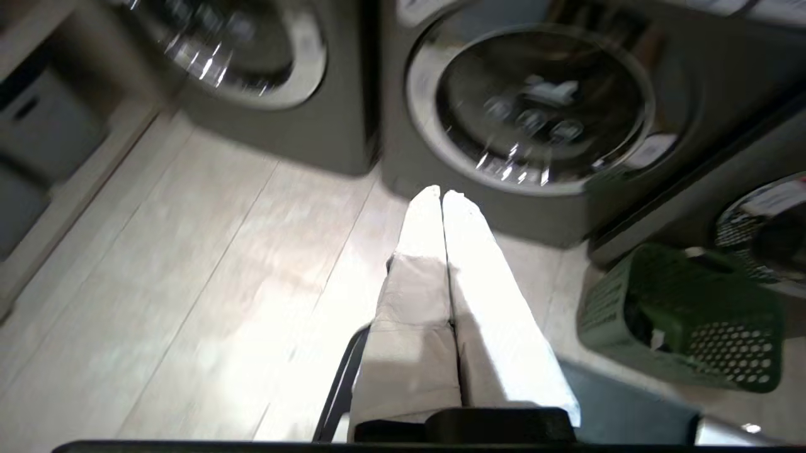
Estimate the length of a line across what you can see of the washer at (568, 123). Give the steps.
Actual span ≈ 71.8 cm
Edges: (383, 123), (740, 123)
Apparent span = 740 - 383 = 357 px
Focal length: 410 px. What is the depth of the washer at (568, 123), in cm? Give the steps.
Depth = focal length · actual span / apparent span = 410 · 71.8 / 357 = 82.5 cm
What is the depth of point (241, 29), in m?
0.908
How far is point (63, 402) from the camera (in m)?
1.067
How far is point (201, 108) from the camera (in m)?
1.268
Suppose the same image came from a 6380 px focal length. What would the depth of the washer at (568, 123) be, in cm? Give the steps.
Depth = focal length · actual span / apparent span = 6380 · 71.8 / 357 = 1283.1 cm
